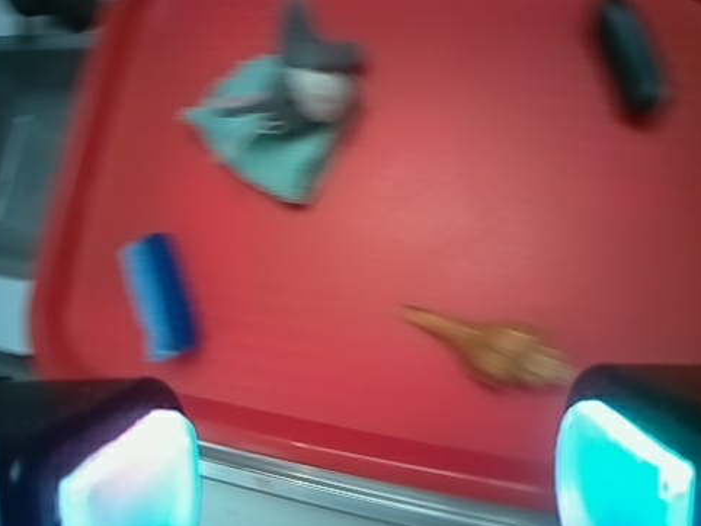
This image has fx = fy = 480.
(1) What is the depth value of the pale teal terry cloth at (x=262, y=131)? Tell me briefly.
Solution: Approximately 32.6 cm.
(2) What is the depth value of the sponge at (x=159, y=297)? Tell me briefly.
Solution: Approximately 30.5 cm.
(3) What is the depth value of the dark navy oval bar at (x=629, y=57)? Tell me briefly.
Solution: Approximately 27.9 cm.
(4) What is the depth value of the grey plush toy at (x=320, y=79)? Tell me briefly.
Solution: Approximately 30.8 cm.
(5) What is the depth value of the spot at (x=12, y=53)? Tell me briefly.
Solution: Approximately 40.5 cm.
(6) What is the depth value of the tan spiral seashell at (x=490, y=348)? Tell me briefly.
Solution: Approximately 28.2 cm.
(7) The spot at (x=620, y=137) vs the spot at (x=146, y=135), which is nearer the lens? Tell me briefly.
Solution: the spot at (x=620, y=137)
